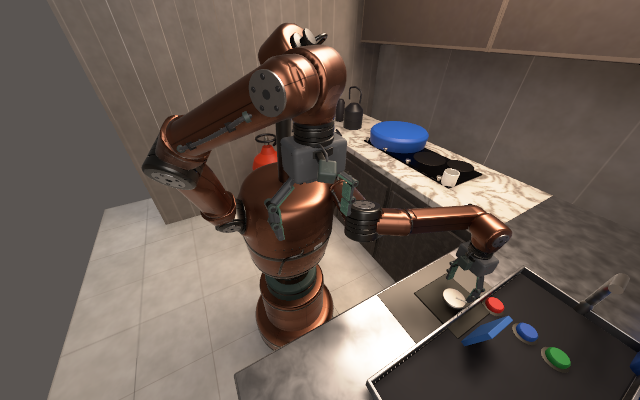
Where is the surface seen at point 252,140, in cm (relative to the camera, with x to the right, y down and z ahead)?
(-69.7, -61.4, 239.9)

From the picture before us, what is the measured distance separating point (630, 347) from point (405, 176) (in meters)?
1.084

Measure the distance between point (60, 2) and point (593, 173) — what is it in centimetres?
336.3

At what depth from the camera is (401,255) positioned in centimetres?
168.4

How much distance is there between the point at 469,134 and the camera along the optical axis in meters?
1.975

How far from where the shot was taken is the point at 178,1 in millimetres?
1623

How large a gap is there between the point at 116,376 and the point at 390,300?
1699 millimetres

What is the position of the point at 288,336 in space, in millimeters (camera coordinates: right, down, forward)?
(-186, 805, 1371)

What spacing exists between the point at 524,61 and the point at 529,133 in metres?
0.472

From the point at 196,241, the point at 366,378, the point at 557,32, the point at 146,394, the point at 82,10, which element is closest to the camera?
the point at 366,378

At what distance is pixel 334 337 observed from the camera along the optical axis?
0.730 metres

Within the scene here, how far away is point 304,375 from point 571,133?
199.8 centimetres

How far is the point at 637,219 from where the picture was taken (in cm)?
130.6

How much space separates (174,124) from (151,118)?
6.565 ft

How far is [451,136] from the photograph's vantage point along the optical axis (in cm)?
212.0

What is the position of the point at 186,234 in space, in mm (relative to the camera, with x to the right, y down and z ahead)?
(-1330, 344, 2316)

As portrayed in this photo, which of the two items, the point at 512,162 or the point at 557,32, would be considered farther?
the point at 512,162

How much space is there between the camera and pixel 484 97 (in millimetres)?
1798

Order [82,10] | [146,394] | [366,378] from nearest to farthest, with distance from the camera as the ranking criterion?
[366,378] → [146,394] → [82,10]

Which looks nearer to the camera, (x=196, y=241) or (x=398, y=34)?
(x=398, y=34)

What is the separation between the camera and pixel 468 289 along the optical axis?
0.861 meters

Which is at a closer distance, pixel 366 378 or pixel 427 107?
pixel 366 378

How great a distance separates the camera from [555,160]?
5.051 ft
